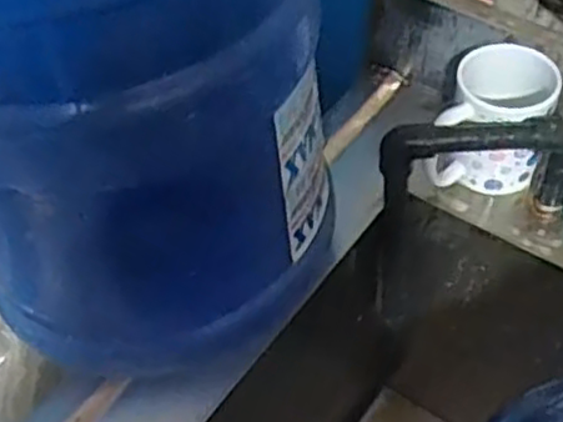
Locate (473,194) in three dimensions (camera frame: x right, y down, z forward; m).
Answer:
(0.165, -0.015, 0.687)

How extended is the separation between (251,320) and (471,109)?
9.18 inches

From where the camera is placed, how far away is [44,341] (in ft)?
1.949

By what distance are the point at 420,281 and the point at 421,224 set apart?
0.105 m

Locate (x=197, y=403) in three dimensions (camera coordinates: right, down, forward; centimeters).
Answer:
(-5.8, 13.4, 57.0)

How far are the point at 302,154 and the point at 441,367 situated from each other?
0.423 meters

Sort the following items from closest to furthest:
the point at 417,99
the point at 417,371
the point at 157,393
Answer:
the point at 157,393 → the point at 417,99 → the point at 417,371

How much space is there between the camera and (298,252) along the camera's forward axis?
552 millimetres

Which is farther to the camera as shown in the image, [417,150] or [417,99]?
[417,99]

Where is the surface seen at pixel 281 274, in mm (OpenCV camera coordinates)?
(0, 42, 546)

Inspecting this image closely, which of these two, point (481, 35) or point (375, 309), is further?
point (375, 309)

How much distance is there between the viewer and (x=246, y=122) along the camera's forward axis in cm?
44.4

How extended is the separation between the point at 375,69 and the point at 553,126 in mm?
232

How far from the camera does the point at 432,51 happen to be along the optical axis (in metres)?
0.724

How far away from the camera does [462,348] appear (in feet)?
2.596

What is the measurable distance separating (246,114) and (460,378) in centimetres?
49.0

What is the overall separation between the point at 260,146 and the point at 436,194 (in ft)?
0.886

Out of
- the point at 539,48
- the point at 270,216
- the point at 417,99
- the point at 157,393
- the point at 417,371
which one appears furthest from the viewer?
the point at 417,371

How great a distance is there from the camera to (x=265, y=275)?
53.8 centimetres

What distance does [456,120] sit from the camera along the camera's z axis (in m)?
0.618

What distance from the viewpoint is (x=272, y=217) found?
0.512m

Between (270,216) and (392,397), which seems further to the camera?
(392,397)

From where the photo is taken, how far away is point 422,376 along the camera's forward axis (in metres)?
0.889
